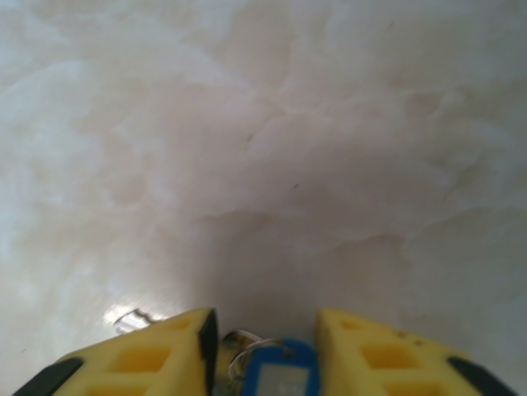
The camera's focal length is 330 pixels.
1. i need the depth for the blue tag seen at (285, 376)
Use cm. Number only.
9.3
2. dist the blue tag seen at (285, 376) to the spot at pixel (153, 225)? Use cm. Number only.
5.9
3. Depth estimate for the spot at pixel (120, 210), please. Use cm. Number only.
10.0
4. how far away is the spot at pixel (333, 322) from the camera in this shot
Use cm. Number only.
7.9
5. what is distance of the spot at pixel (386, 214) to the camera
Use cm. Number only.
9.0
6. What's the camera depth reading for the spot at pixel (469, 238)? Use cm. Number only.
8.7
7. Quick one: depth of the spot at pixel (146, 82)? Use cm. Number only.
9.7
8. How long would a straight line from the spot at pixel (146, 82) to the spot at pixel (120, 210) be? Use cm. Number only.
4.0
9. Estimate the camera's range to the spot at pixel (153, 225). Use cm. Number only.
9.9
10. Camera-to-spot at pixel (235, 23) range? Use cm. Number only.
9.3
